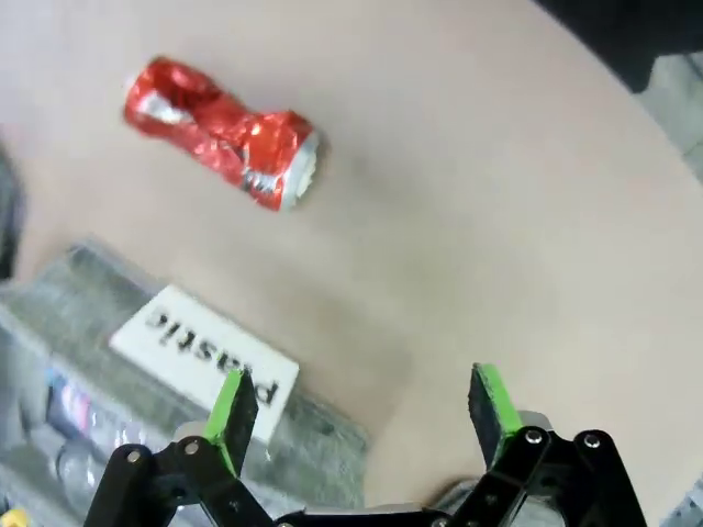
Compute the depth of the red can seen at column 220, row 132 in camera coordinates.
210 mm

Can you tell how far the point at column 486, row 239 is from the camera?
261 mm

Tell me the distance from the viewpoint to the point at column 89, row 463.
287 mm

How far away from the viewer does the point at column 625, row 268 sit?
263 mm

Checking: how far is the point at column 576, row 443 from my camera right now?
88 mm

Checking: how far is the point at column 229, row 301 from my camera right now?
270 mm

